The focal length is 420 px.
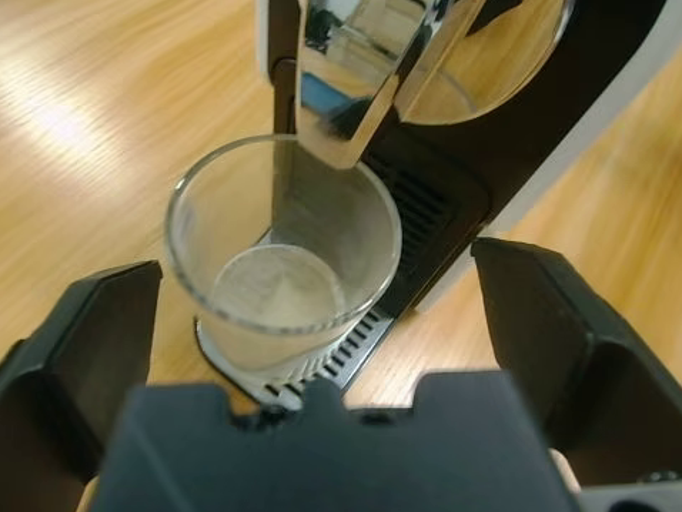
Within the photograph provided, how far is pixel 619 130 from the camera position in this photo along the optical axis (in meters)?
0.36

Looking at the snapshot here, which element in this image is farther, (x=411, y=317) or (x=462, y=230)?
(x=411, y=317)

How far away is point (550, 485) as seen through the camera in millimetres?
44

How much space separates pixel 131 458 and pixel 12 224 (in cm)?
24.4

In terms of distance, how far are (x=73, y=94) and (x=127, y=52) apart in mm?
54

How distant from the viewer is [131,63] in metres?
0.30

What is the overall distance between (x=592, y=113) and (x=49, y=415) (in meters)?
0.13

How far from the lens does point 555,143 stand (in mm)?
108

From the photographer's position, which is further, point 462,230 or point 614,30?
point 462,230

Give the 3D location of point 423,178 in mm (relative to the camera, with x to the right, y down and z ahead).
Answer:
(26, -24, 140)

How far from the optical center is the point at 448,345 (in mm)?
238

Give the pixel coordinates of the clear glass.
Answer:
(280, 256)

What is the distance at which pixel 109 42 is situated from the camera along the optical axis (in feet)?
1.02

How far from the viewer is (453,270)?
0.18m

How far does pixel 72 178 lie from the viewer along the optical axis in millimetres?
248

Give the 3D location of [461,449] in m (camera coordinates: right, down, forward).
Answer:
(0.014, 0.022, 0.048)

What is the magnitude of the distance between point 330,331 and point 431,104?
2.55 inches
